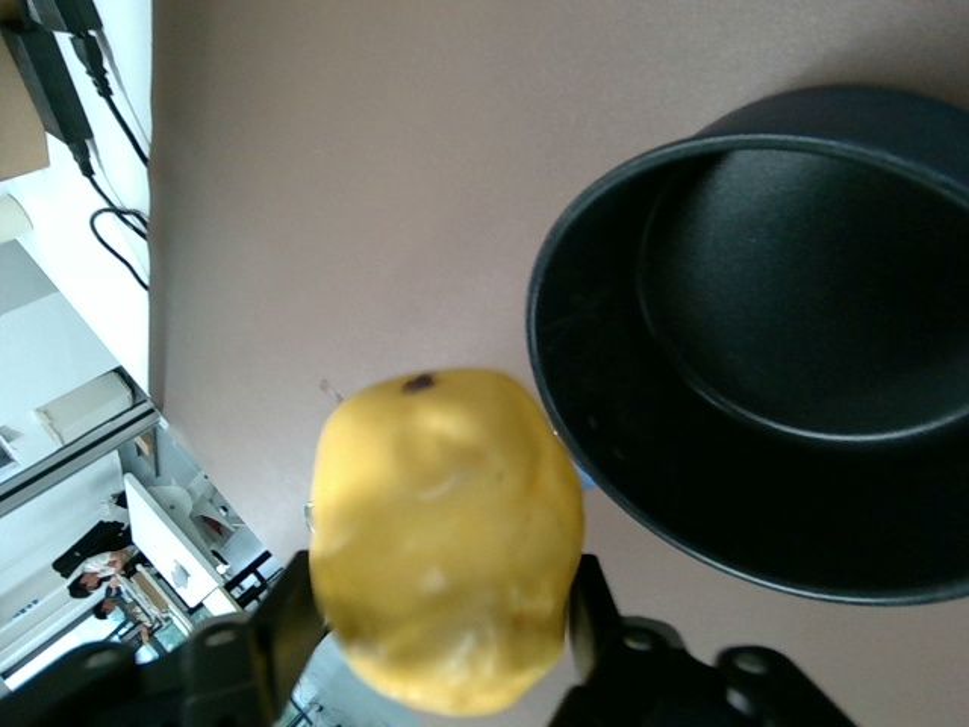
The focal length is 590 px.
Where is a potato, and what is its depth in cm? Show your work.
Position in the image: (448, 535)
Edge pixels: (311, 542), (582, 542)
Span in pixels = 582 − 311 = 271 px
Physical span ≈ 6.7 cm
Depth = focal length × physical span ÷ span in pixels = 590 × 6.7 ÷ 271 = 14.6 cm
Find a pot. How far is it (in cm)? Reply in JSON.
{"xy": [788, 349], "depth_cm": 26.0}
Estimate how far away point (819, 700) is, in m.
0.094
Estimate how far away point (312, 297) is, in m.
0.511
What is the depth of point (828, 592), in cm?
20.7
